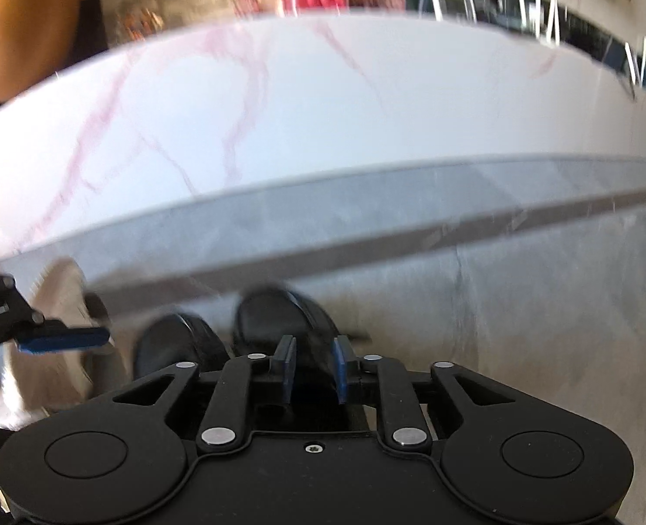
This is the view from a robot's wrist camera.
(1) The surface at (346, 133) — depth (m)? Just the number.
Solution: 0.509
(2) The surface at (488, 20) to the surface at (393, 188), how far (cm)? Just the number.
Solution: 54.8
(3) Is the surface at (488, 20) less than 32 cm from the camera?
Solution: nope
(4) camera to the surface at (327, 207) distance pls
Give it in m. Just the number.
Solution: 0.586
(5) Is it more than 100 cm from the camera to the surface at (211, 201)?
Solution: nope
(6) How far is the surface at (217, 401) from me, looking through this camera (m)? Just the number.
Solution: 0.067
